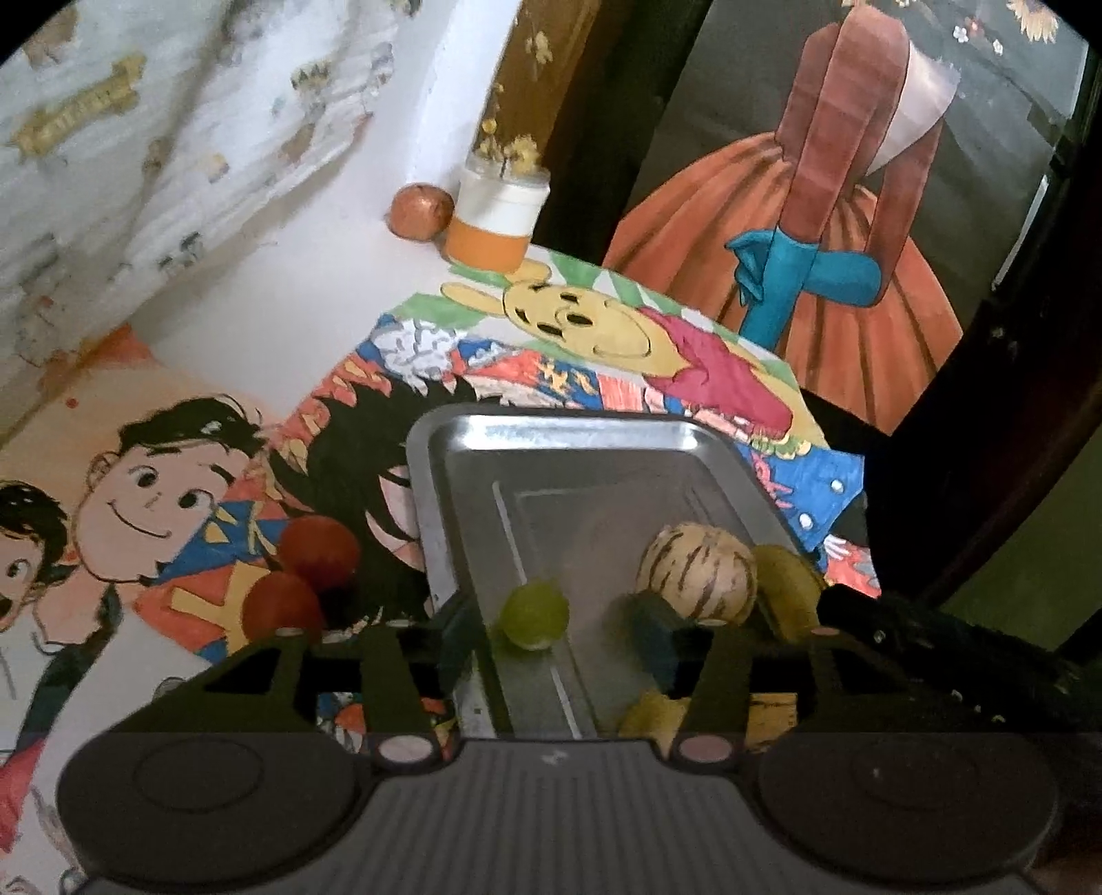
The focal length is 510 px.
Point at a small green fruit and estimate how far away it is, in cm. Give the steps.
Pixel: (536, 615)
Edge pixels: (518, 650), (553, 580)
Apparent size = sqrt((553 - 518)^2 + (650 - 580)^2) = 78 px
Actual size: about 3.0 cm
Distance = focal length * actual size / apparent size = 510 * 3.0 / 78 = 19.6 cm
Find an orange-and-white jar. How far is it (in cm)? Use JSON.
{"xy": [500, 221], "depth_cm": 41.6}
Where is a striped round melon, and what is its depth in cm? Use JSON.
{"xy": [696, 573], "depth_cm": 18.9}
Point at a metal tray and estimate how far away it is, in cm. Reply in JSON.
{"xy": [552, 441], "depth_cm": 28.7}
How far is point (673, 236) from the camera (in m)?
0.683
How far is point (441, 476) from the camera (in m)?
0.244
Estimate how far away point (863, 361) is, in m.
0.720
